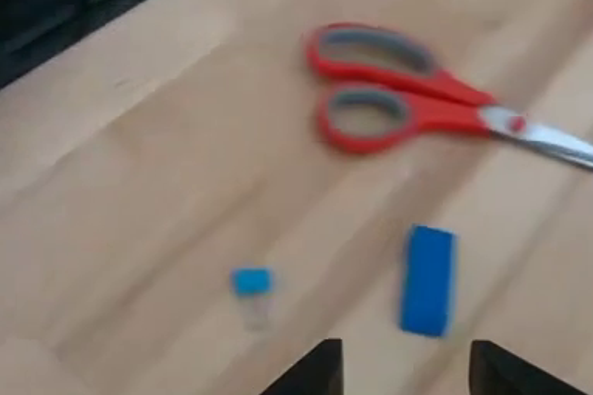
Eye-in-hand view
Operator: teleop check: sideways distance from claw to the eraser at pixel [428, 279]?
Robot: 0.021 meters to the right
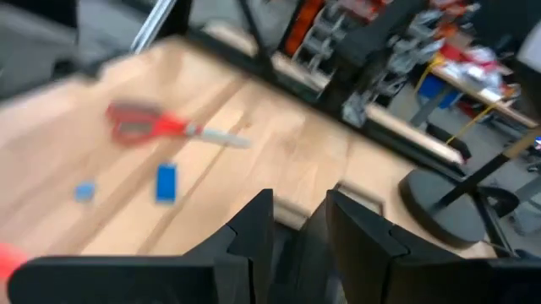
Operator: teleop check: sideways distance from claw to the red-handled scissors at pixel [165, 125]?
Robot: 0.154 meters to the left
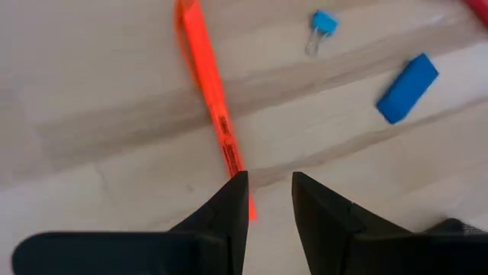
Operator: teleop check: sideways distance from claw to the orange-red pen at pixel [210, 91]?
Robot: 0.030 meters to the left
